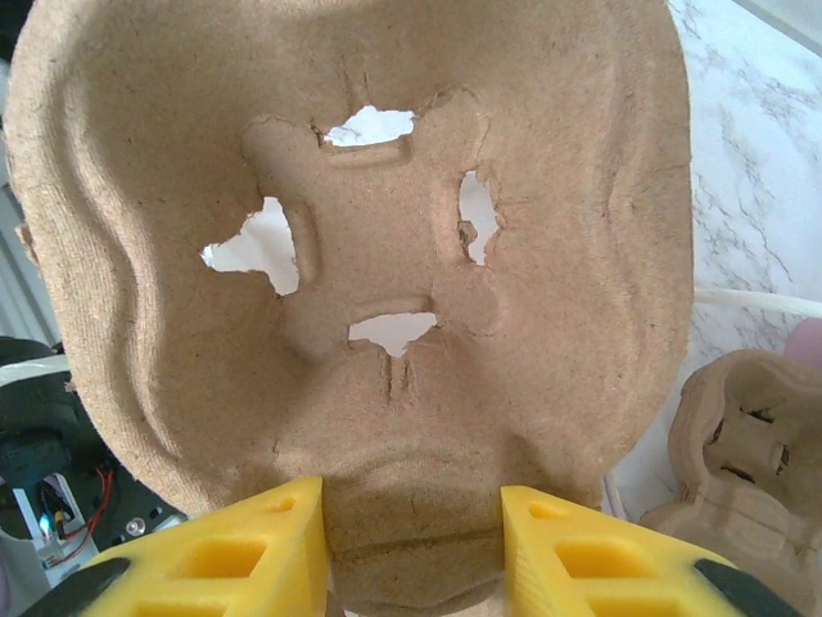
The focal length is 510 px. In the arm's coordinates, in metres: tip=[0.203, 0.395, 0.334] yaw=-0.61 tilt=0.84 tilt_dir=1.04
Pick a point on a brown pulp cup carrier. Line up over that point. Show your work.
Brown pulp cup carrier: pixel (158, 116)
Spot straight below the gripper: (413, 505)
Error right in the picture: about -0.041 m
Error up in the picture: about 0.063 m
Picture right, in the arm's axes = (cos(yaw), sin(yaw)) = (cos(-0.61), sin(-0.61)) = (0.820, -0.573)
Picture up, in the arm's axes = (-sin(yaw), cos(yaw)) = (0.573, 0.820)
Move = error right * picture right + error up * picture up = -0.041 * (0.820, -0.573) + 0.063 * (0.573, 0.820) = (0.002, 0.075) m
New position = tip + move = (0.203, 0.395) + (0.002, 0.075) = (0.205, 0.470) m
Distance to move = sqrt(0.002^2 + 0.075^2) = 0.075 m
Lined up before moving (within 0.02 m)? 0.075 >= 0.02, so no
